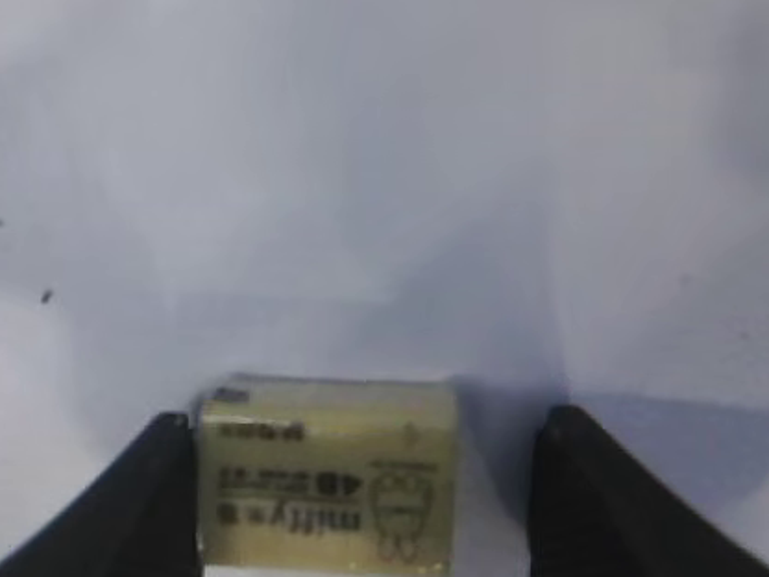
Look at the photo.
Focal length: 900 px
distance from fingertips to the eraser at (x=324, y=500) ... 0.4 in
